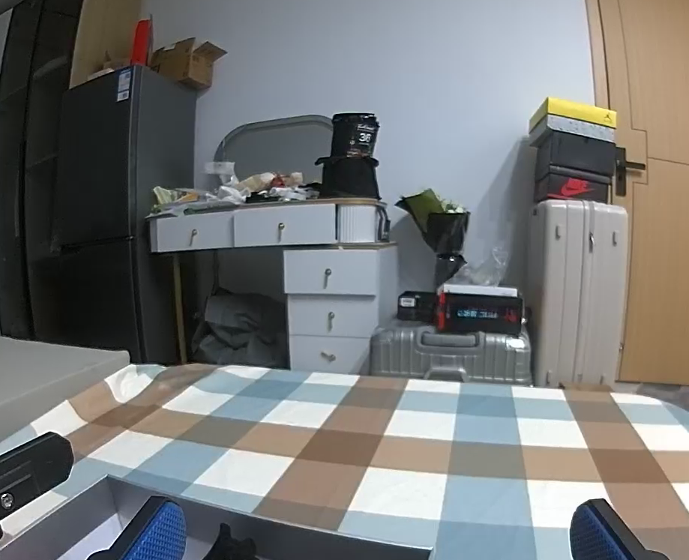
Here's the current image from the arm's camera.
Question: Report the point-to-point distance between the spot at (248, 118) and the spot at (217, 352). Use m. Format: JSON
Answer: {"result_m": 1.10}

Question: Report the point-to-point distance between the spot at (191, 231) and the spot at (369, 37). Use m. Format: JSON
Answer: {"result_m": 1.15}

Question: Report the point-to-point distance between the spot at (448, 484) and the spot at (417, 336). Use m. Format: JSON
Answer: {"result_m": 0.97}

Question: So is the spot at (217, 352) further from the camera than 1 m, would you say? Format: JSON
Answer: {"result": true}

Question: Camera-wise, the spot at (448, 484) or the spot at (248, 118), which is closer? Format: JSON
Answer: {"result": "spot at (448, 484)"}

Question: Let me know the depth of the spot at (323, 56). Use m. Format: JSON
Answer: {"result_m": 1.96}

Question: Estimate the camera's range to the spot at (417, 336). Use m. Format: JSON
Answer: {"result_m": 1.28}

